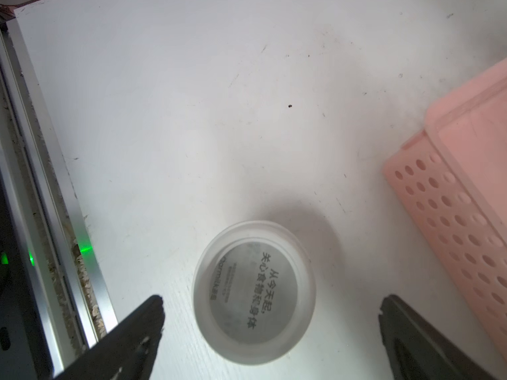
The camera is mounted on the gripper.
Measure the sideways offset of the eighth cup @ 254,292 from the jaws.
Should be 10 mm to the left.

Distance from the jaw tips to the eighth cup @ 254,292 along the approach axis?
I'd say 20 mm.

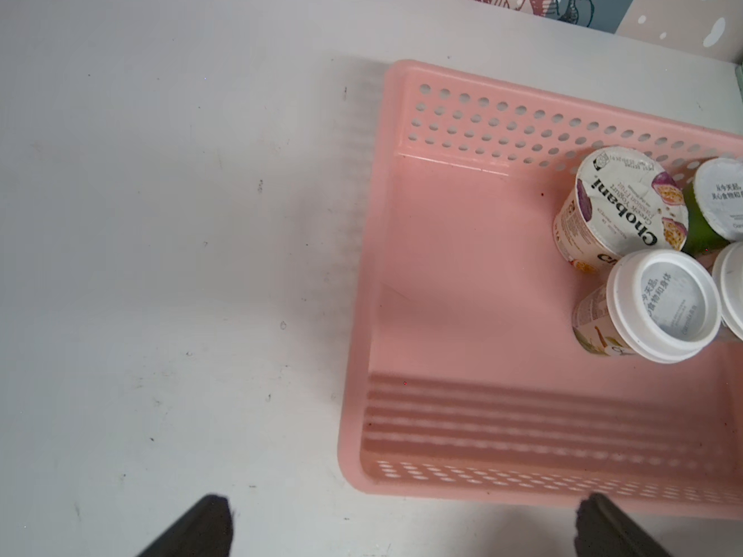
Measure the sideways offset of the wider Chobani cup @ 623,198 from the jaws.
Should be 168 mm to the right.

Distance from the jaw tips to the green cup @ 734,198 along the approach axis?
I'd say 230 mm.

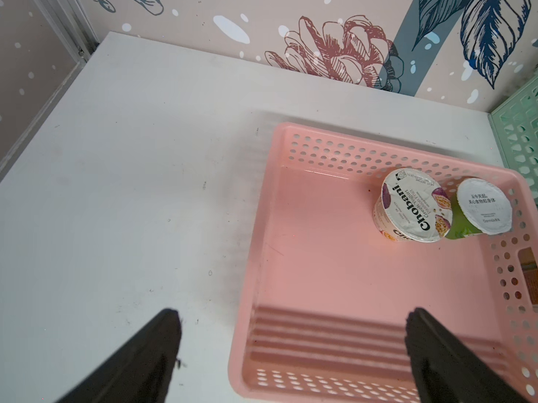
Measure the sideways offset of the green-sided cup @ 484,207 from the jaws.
Should be 240 mm to the right.

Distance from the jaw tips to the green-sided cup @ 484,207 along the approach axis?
I'd say 200 mm.

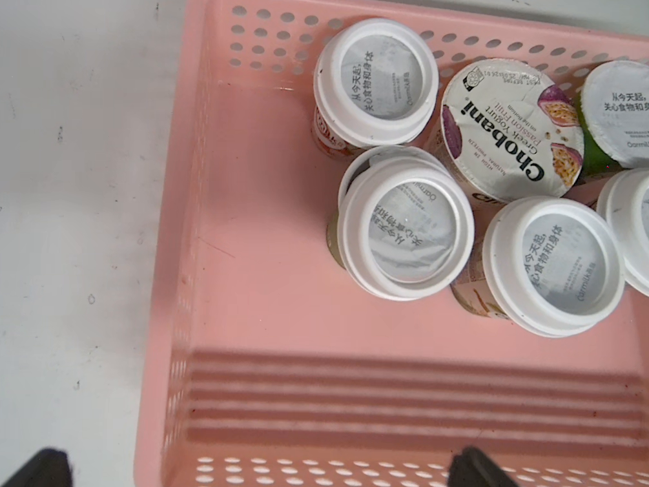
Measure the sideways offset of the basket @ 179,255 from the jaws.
Should be 39 mm to the left.

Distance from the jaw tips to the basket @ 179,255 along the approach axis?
I'd say 114 mm.

